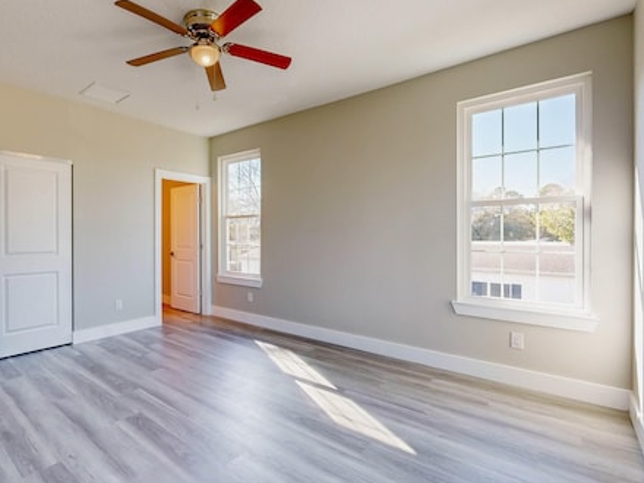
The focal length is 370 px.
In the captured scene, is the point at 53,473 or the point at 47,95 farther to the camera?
the point at 47,95

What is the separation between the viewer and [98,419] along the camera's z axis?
2.26 m

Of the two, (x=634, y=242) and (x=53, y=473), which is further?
(x=634, y=242)

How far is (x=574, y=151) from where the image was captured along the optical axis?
297 centimetres

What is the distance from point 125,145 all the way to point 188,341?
98.0 inches

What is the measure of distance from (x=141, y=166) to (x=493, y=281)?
4.08 metres

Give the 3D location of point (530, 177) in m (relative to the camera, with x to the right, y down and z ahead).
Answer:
(1.60, -0.50, 3.14)

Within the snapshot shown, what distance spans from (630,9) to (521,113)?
2.67ft

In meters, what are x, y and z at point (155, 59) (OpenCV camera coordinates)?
(-1.13, -1.23, 2.32)

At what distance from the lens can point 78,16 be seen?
225 cm

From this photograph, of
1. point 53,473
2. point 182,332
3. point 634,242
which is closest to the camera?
point 53,473

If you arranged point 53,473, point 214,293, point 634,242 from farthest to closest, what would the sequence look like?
point 214,293 → point 634,242 → point 53,473

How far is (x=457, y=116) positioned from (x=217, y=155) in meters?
3.28

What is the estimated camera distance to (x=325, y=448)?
213cm

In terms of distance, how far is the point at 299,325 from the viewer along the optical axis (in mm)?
4417

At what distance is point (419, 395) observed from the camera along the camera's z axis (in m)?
2.89

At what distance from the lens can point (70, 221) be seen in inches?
146

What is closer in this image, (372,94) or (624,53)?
(624,53)

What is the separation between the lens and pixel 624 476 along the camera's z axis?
208 centimetres

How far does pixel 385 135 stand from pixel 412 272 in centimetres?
137

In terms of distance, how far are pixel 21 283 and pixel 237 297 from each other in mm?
2532

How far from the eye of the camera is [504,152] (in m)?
3.25

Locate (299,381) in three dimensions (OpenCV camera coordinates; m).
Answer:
(-0.21, 1.15, 3.06)
